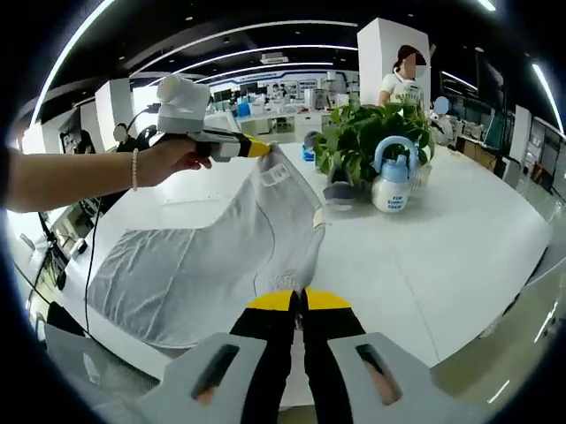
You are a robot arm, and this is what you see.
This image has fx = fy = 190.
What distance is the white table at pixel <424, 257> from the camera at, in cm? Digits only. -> 33.7
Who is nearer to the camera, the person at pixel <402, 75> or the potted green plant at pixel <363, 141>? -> potted green plant
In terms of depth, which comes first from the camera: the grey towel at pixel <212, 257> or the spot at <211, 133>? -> spot at <211, 133>
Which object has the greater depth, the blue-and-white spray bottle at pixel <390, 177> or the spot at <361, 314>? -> blue-and-white spray bottle at pixel <390, 177>
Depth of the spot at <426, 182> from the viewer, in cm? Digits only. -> 46.9
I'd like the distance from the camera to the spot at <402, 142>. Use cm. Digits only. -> 38.7
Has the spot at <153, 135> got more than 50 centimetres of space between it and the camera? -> no
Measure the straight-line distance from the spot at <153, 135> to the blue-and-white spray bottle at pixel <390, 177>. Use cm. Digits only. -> 50.0
